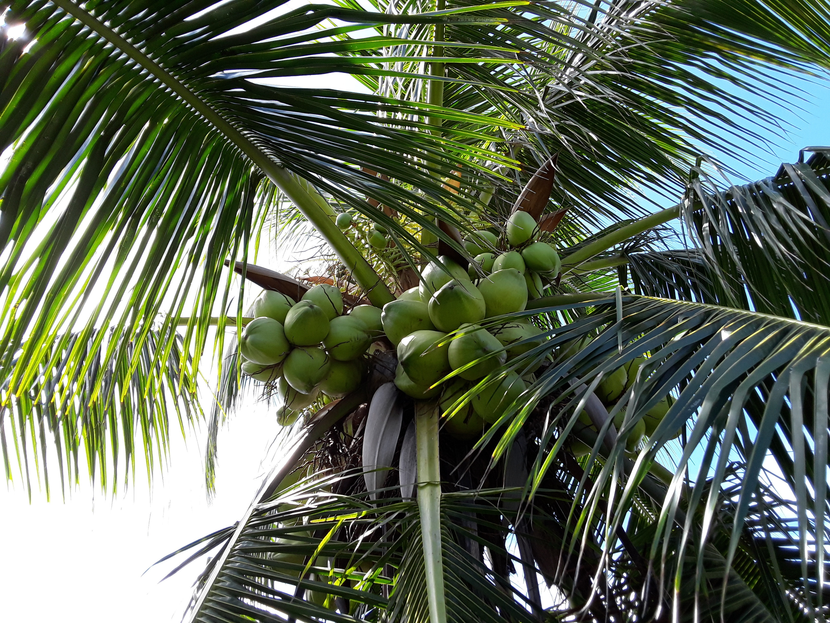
**Question:** What's the as-the-crow-flies distance from the surface at (224,31) to the green coconut near (424,356) in m? Reply in plain English.
**Answer:** About 1.28 metres apart.

**Question:** What is the distance between the camera and the coconut bunch near (461,339) in m? Reply in plain English.
**Answer:** Its depth is about 3.69 metres.

**Question:** Depth of the green coconut near (424,356) from the viewer in m? Reply in plain English.
**Answer:** Estimated at 3.76 metres.

**Question:** the depth at the surface at (188,70) in m? Reply in plain English.
**Answer:** Close to 3.45 metres.

